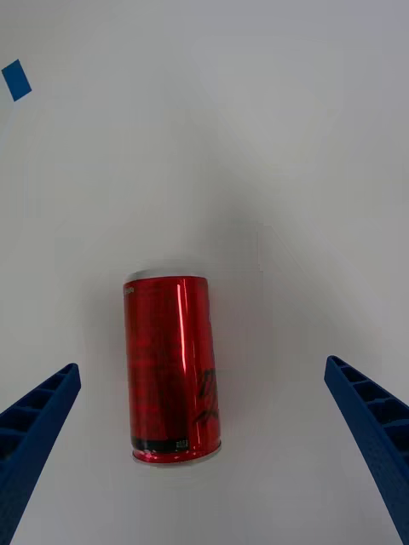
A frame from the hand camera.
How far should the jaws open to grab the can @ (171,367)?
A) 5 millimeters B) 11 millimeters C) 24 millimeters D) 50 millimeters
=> D
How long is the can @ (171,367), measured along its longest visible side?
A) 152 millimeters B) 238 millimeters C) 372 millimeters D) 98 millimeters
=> D
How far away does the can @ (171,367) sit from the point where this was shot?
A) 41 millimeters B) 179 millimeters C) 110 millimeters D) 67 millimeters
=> B
